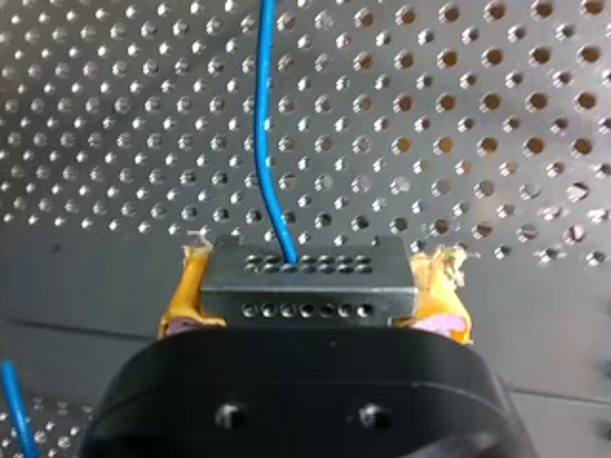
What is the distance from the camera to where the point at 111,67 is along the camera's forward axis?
1.069ft

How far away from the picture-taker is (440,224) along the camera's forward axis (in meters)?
0.284

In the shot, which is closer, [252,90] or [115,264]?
[252,90]

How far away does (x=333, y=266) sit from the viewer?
11.7 cm

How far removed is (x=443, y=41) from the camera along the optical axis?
26.9cm

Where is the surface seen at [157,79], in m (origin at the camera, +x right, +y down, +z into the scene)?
(-0.082, -0.083, 0.318)

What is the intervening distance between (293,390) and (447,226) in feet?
0.725

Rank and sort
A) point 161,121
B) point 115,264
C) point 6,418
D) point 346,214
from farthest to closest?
1. point 6,418
2. point 115,264
3. point 161,121
4. point 346,214

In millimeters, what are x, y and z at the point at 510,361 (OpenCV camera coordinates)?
(101, 65, 281)

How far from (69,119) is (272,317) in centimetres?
27.6

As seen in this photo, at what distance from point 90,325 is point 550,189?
27.7 cm

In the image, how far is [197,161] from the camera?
319 mm

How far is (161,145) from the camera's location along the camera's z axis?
324 mm

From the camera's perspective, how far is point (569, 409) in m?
0.276

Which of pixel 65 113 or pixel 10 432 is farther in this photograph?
pixel 10 432

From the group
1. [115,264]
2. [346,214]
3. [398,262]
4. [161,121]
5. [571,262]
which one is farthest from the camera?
[115,264]

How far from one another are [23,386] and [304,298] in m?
0.347

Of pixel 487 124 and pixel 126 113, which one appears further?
pixel 126 113

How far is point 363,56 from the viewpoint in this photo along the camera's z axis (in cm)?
28.2

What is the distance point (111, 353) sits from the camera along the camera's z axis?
0.358m

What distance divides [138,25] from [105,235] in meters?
0.123

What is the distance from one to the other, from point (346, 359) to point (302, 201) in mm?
226

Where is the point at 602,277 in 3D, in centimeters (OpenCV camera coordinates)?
(13.6, 2.2, 26.3)
